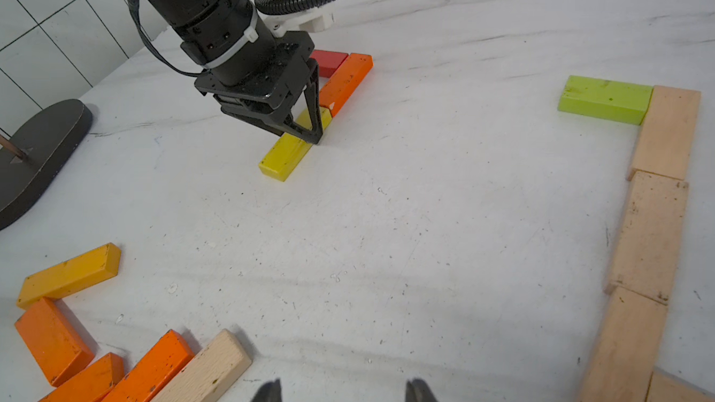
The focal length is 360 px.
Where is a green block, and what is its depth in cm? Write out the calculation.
Position in the image: (604, 100)
Edges: (601, 118), (609, 80)
Size in pixels = √((609 - 601)² + (118 - 80)²) = 39 px
Actual size ≈ 3.2 cm
Distance = focal length · actual size / size in pixels = 360 · 3.2 / 39 = 29.5 cm
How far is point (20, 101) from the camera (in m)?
0.555
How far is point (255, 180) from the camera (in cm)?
36.4
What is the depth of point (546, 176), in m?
0.283
